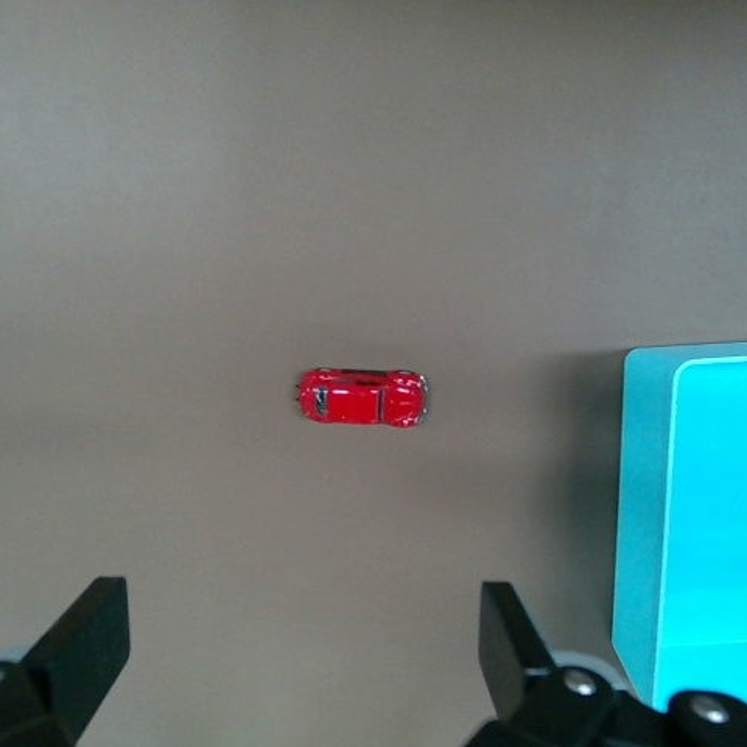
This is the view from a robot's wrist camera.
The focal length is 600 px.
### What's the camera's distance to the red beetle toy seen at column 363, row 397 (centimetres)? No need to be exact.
50

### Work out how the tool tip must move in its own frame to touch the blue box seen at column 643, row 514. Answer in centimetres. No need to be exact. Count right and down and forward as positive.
26, 10, 33

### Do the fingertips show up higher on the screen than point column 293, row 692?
yes

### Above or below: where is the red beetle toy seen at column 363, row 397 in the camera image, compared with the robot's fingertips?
above

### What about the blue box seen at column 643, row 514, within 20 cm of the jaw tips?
no

